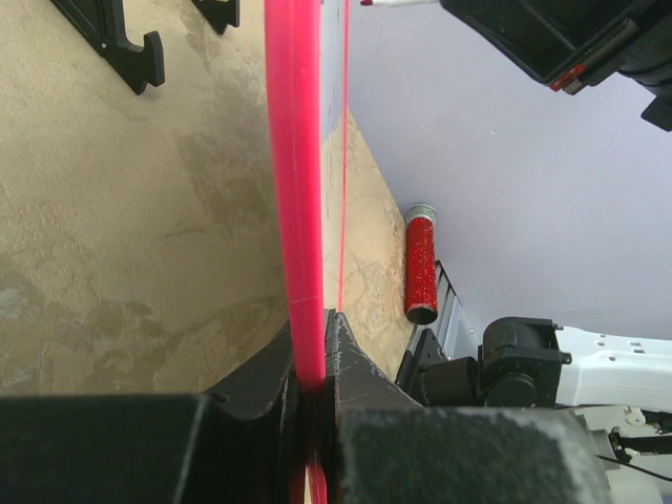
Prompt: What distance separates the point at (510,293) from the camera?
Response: 702 mm.

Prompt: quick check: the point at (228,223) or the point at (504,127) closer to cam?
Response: The point at (228,223).

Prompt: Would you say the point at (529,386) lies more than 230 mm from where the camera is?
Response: Yes.

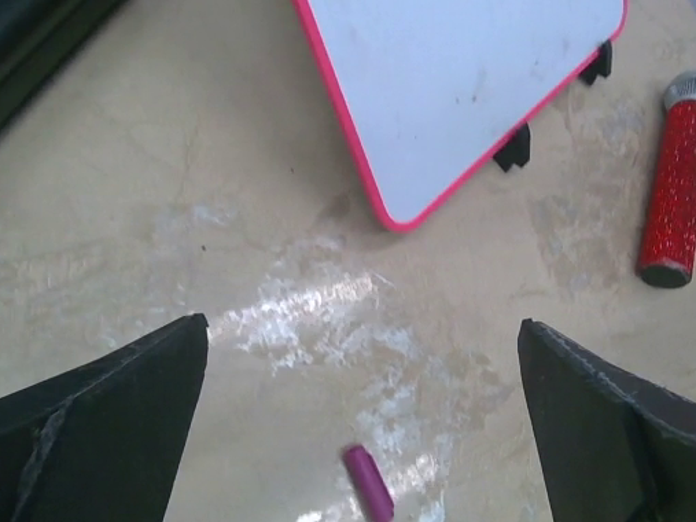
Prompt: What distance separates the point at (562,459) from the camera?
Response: 110 mm.

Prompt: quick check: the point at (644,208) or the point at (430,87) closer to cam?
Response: The point at (430,87).

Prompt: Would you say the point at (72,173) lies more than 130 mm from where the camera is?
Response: Yes.

